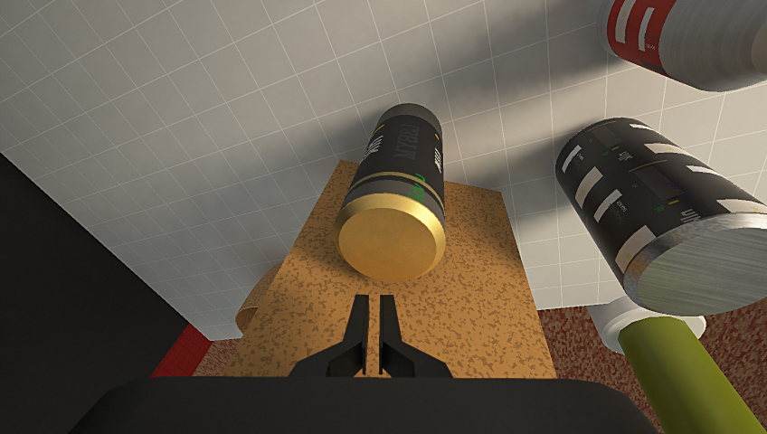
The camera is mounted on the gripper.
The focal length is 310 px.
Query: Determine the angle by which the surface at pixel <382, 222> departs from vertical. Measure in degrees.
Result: 90°.
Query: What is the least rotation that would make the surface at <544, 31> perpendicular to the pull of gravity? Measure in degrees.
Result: 0°.
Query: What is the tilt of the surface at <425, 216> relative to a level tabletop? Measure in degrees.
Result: 45°.
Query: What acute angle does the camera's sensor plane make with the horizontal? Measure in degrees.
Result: 38°.
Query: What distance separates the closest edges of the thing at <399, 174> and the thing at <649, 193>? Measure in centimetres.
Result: 8.9cm.
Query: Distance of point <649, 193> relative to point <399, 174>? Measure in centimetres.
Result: 12.5cm.
